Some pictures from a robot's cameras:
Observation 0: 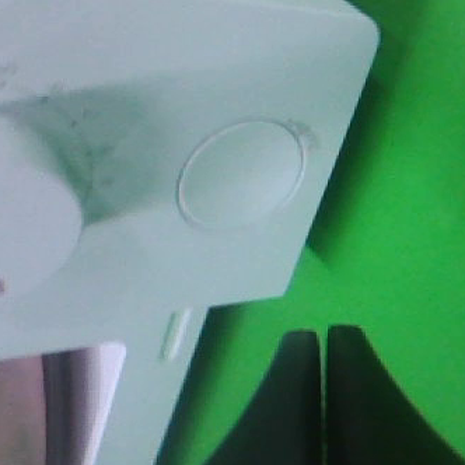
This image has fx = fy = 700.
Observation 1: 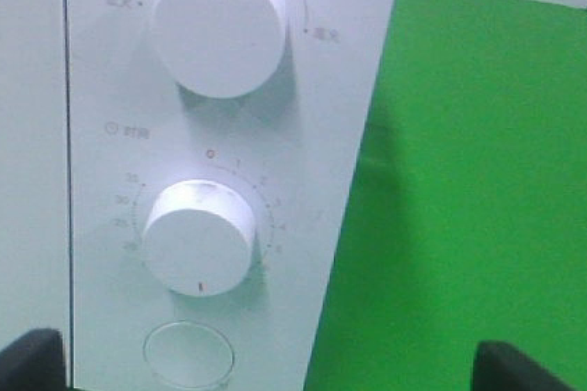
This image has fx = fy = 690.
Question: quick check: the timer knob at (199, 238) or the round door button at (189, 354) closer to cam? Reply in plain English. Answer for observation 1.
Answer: It looks like the timer knob is nearer.

